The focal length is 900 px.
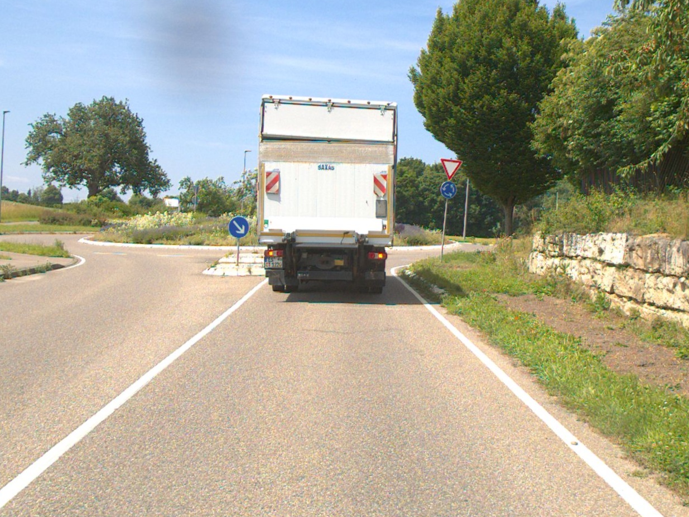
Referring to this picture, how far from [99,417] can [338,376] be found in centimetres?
268

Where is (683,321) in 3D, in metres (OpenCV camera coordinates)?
(4.85, 0.86, 12.85)

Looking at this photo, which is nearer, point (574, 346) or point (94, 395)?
point (94, 395)

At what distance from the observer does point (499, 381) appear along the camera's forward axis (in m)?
8.74

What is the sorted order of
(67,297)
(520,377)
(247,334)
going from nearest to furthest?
(520,377)
(247,334)
(67,297)

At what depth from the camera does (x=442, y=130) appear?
3378cm

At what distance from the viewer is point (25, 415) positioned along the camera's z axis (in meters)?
6.79

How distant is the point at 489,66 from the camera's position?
31820 millimetres

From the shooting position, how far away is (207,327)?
12584 mm

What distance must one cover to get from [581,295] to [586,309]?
1130mm

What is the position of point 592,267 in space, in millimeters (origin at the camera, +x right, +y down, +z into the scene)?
(4838, 170, 17549)

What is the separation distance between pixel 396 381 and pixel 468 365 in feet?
4.44

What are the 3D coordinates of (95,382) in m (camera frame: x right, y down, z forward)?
(-2.25, 1.06, 8.20)

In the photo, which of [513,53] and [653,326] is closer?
[653,326]

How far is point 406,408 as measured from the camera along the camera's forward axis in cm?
739

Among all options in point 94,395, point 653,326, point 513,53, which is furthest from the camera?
point 513,53

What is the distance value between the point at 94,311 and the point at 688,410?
964 cm

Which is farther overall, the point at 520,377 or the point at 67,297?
the point at 67,297

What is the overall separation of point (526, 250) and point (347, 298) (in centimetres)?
799

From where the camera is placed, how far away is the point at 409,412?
285 inches

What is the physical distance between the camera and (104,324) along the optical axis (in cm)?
1261

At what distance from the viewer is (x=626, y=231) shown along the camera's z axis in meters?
16.1

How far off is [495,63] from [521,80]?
1.09 meters
